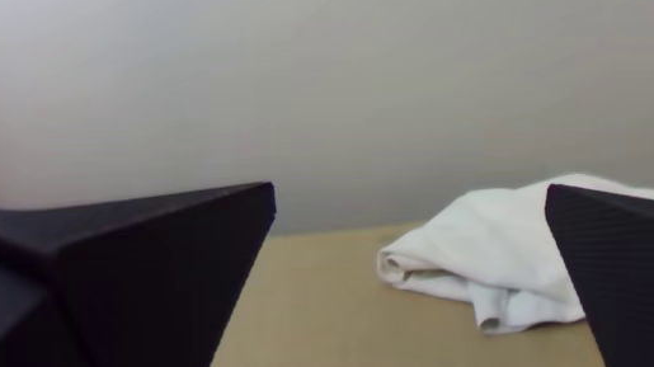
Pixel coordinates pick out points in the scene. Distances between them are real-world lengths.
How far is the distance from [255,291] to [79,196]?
22.69 inches

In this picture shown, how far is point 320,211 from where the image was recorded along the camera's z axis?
72.5cm

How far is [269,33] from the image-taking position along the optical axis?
65.1 cm

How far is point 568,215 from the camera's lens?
0.287 ft

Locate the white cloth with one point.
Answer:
(498, 254)

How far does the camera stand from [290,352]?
363 millimetres

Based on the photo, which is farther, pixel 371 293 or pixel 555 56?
pixel 555 56

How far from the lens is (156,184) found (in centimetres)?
77.6

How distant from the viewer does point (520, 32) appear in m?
0.579

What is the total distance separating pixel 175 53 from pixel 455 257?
557 mm

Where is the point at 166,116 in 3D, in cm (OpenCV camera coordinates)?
(-28.5, -10.5, 73.0)

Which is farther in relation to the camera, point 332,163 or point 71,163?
point 71,163

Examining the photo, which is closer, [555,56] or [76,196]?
[555,56]

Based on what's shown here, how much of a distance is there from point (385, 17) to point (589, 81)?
0.342 meters

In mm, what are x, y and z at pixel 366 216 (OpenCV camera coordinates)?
(63, 54, 713)

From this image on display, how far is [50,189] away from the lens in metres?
0.851

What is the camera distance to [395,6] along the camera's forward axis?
0.603 m

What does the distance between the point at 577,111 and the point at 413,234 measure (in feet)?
1.230
